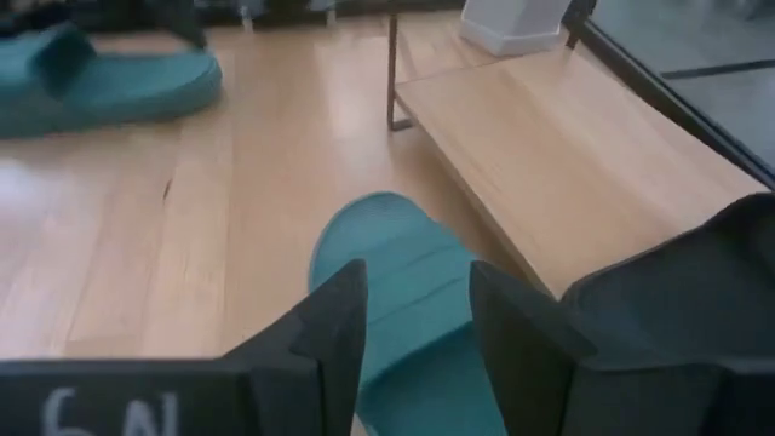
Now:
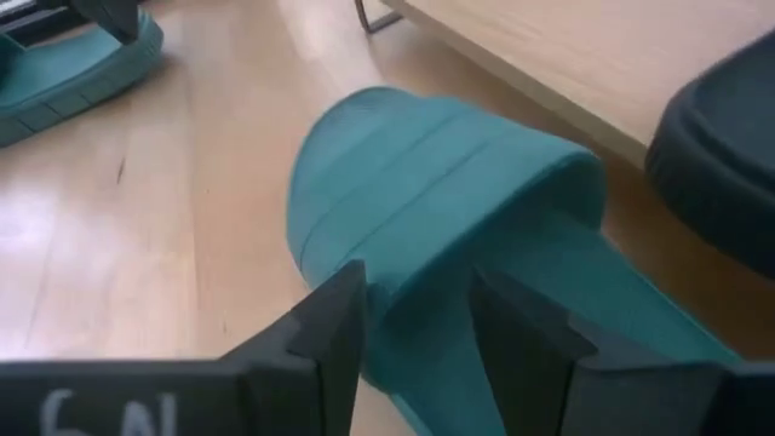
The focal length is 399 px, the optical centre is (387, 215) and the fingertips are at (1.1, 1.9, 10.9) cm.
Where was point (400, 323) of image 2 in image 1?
[377, 396]
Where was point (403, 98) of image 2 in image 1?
[413, 215]
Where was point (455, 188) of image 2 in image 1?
[437, 309]
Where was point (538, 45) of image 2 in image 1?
[507, 200]
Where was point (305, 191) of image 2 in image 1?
[324, 274]
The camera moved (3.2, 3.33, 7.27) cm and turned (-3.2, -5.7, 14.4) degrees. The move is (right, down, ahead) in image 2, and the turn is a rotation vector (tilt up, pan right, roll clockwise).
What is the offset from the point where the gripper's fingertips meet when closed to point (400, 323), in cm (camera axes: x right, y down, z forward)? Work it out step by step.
Match in image 1: (377, 396)
Lens distortion: small
With the camera's turn undone = (377, 396) rotated by (3.2, 5.7, -14.4) degrees = (458, 363)
Shift in x = 458 - 400 = 58 px
Pixels from centre = 458 - 387 = 71 px
Depth = (focal length × move right - pixels from centre × move ahead) / shift = (399 × 3.2 - 71 × 7.27) / 58 = (1276.8 - 516.17) / 58 = 760.63 / 58 = 13.1 cm
Right of the camera = (x - centre x) × depth / focal length = (400 - 387) × 13.1 / 399 = 0.4 cm
Down from the camera = (y - centre y) × depth / focal length = (323 - 215) × 13.1 / 399 = 3.5 cm
Offset = (right, down, depth) - fingertips = (0.4, 3.5, 13.1) - (1.1, 1.9, 10.9) = (-0.7, 1.6, 2.2) cm
Between the fingers? no
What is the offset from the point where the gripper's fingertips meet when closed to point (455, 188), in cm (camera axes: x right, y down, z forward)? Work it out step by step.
Match in image 1: (437, 309)
Lens distortion: small
With the camera's turn undone = (437, 309) rotated by (3.2, 5.7, -14.4) degrees = (496, 267)
Shift in y = 267 - 188 = 79 px
Pixels from centre = 267 - 215 = 52 px
Depth = (focal length × move down - pixels from centre × move ahead) / shift = (399 × 3.33 - 52 × 7.27) / 79 = (1328.67 - 378.04) / 79 = 950.63 / 79 = 12.0 cm
Right of the camera = (x - centre x) × depth / focal length = (455 - 387) × 12.0 / 399 = 2.0 cm
Down from the camera = (y - centre y) × depth / focal length = (188 - 215) × 12.0 / 399 = -0.8 cm
Offset = (right, down, depth) - fingertips = (2.0, -0.8, 12.0) - (1.1, 1.9, 10.9) = (0.9, -2.7, 1.1) cm
Between the fingers? no
